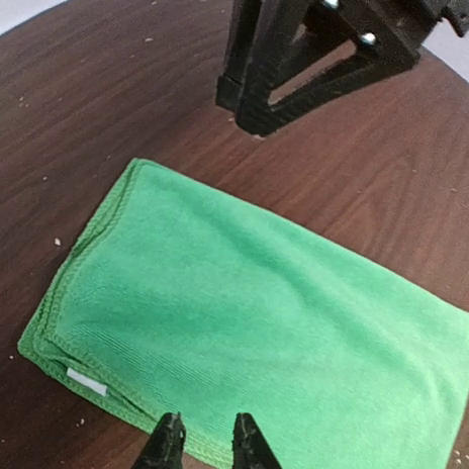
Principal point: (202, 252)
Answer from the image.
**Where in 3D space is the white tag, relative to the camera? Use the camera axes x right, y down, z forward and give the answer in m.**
(-0.059, 0.074, 0.173)

